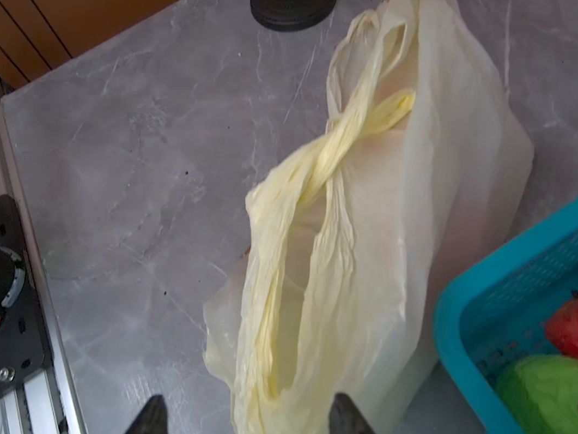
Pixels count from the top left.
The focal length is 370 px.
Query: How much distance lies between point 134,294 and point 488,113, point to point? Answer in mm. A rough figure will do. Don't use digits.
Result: Three hundred sixteen millimetres.
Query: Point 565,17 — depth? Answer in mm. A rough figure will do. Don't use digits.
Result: Four hundred forty-five millimetres.
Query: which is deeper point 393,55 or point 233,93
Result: Point 233,93.
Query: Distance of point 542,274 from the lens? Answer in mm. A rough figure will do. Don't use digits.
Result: Two hundred seventy-four millimetres.
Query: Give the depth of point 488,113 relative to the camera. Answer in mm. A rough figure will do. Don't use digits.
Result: Two hundred thirty-six millimetres.
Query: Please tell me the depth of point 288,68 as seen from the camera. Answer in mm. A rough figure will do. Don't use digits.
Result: Four hundred forty-six millimetres.
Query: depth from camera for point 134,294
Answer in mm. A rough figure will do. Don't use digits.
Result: Three hundred forty millimetres.
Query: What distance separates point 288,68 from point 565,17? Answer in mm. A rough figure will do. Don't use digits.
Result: Three hundred fourteen millimetres.
